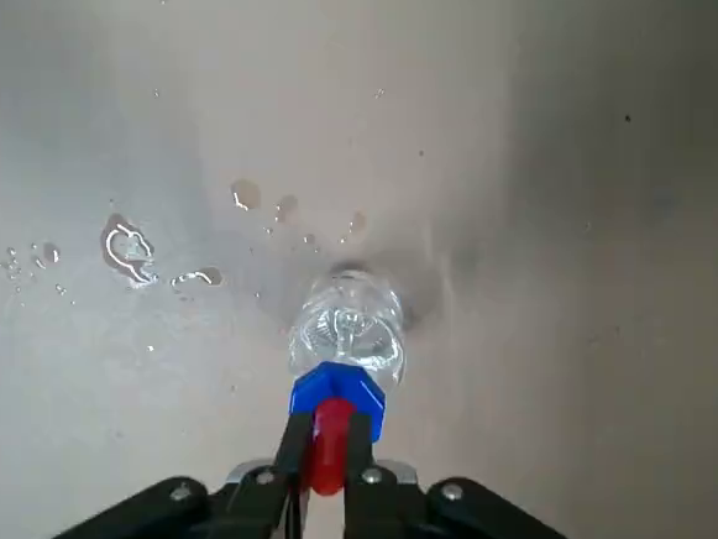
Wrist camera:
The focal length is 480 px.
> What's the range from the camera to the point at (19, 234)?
The depth is 28.1 cm.
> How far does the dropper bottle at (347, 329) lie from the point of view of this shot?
Approximately 21.6 cm.
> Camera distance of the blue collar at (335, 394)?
The blue collar at (335, 394) sits about 17.0 cm away.
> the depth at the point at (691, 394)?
I'd say 27.3 cm.
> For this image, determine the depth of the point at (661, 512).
Roughly 29.6 cm from the viewpoint.
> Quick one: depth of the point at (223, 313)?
Somewhere near 28.4 cm.
